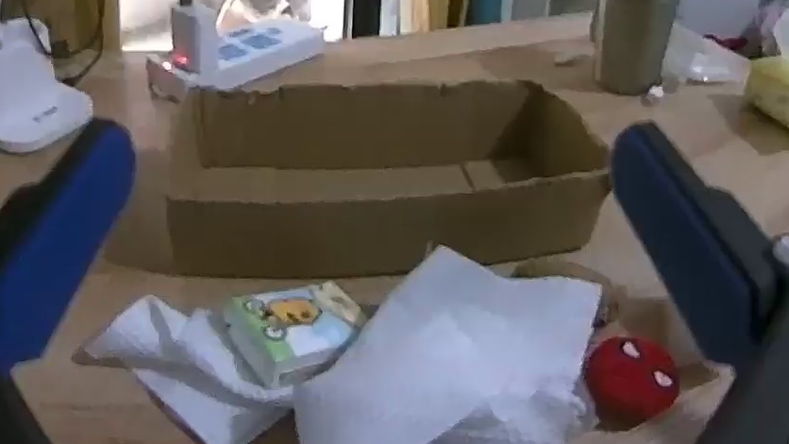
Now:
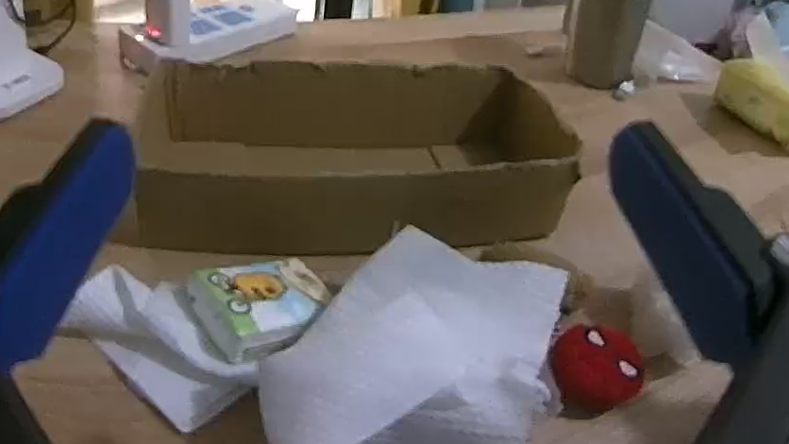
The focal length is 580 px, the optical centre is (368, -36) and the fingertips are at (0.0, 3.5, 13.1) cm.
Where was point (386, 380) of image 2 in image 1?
[421, 401]
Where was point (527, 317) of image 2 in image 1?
[559, 332]
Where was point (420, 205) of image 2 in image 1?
[452, 224]
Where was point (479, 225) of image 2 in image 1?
[513, 241]
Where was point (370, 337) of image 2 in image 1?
[404, 358]
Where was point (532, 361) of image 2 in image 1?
[566, 376]
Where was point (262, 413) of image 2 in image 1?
[299, 436]
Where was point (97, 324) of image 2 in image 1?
[133, 353]
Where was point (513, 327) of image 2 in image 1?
[546, 343]
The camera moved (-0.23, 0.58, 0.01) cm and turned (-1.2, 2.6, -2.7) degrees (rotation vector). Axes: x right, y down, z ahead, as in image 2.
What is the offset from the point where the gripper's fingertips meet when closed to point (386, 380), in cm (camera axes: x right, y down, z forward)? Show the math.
Same point in image 1: (421, 401)
Lens distortion: too large to triangulate
Depth by eye ~ 16.5 cm
Right of the camera ~ 0.7 cm
Down from the camera ~ 14.6 cm
Offset = (right, down, depth) - fingertips = (0.7, 14.6, 16.5) - (0.0, 3.5, 13.1) = (0.7, 11.1, 3.4) cm
Would closing now pinch that exact spot? no
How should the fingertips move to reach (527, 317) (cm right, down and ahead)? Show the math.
Same point in image 1: (559, 332)
Lens distortion: too large to triangulate
Depth by eye ~ 21.2 cm
Right of the camera ~ 6.9 cm
Down from the camera ~ 15.4 cm
Offset = (right, down, depth) - fingertips = (6.9, 15.4, 21.2) - (0.0, 3.5, 13.1) = (6.9, 11.9, 8.1) cm
Would closing now pinch that exact spot? no
